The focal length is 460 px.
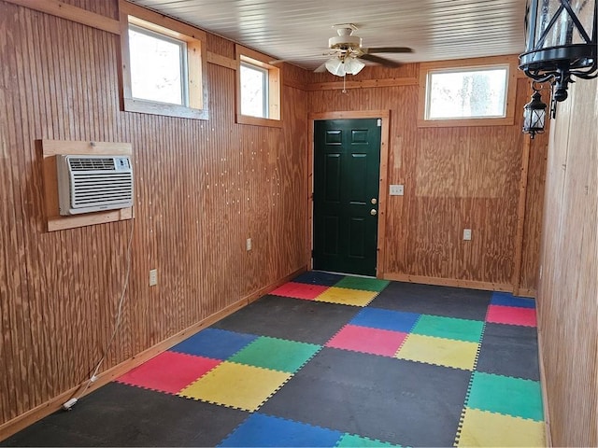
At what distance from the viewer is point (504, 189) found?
5340mm

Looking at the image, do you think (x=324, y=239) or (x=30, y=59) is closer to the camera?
(x=30, y=59)

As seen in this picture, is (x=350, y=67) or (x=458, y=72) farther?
(x=458, y=72)

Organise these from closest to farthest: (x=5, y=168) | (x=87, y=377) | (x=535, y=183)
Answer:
(x=5, y=168)
(x=87, y=377)
(x=535, y=183)

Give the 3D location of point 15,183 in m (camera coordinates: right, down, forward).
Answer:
(-1.61, -0.23, 2.61)

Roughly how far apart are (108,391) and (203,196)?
1.80 metres

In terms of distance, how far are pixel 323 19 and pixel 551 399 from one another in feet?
10.2

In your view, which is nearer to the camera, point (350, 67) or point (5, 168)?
point (5, 168)

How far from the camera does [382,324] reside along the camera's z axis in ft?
14.5

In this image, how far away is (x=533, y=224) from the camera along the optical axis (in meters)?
5.22

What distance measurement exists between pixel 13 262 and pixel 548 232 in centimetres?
395

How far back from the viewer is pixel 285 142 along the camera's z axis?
223 inches

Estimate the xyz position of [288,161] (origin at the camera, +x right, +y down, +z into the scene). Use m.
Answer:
(-0.13, -0.78, 5.78)

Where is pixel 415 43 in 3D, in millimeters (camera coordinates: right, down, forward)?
(1144, -1778, 4527)

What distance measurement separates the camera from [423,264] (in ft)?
19.2

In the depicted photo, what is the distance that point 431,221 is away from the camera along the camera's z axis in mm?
5730

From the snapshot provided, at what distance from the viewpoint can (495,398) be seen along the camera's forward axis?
308 centimetres

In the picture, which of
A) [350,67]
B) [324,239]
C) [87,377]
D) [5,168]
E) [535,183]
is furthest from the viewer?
[324,239]

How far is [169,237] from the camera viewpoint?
3826mm

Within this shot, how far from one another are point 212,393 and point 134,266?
1.12 metres

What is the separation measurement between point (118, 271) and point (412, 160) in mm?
3800

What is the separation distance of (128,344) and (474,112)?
14.6 feet

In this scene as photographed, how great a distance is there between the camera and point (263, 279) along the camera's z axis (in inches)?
213
